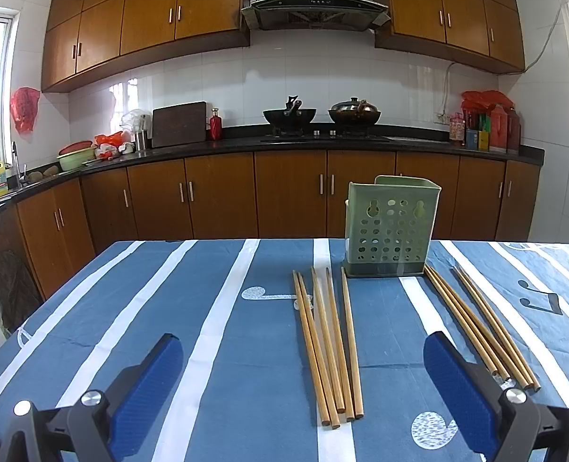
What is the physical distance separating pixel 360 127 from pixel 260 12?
0.97 m

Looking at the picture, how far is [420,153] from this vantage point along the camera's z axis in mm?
1469

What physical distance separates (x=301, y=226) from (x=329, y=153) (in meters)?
0.43

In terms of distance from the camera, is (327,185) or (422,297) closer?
(422,297)

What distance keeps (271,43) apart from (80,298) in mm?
2034

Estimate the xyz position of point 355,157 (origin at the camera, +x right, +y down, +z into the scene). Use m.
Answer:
(0.376, -0.400, 1.494)

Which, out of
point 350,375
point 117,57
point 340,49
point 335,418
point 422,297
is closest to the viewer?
point 335,418

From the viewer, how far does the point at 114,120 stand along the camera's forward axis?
1963 millimetres

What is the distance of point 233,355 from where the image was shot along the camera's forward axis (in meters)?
0.28

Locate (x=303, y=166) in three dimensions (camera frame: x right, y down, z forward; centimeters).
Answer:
(9.7, -34.3, 151.9)

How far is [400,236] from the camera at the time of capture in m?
0.40

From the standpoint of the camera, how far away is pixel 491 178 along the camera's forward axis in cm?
148.2

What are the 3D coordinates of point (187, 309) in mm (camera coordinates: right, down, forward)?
(-132, 104, 366)

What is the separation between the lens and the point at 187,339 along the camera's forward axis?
0.31 metres

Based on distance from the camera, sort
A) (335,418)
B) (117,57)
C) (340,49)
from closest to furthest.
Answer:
1. (335,418)
2. (117,57)
3. (340,49)

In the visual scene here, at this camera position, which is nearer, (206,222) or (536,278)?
(536,278)

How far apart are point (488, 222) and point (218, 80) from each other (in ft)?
6.96

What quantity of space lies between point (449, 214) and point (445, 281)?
143.2 centimetres

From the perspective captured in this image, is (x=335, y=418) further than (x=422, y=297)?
No

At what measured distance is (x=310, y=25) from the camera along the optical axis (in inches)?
65.28

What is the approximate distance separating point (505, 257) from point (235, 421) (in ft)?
1.89

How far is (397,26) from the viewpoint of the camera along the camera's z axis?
1.39 meters

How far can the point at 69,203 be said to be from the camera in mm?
1439
